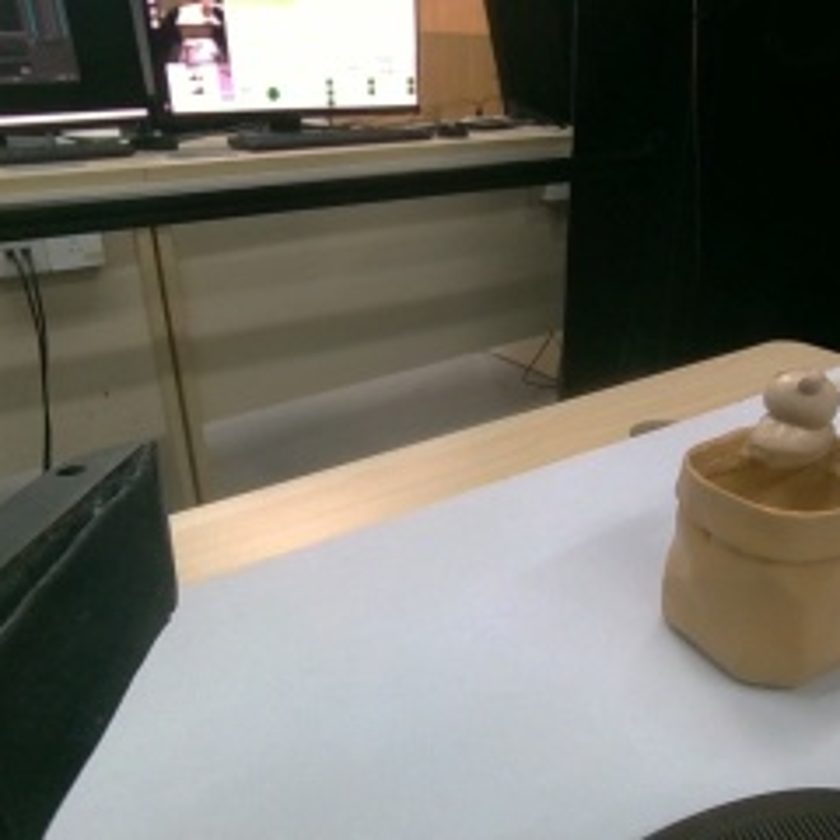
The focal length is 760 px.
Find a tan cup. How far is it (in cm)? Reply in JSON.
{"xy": [775, 551], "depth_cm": 25.2}
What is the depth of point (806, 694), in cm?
27.8
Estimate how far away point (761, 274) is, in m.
1.33
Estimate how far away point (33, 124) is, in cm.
141.6
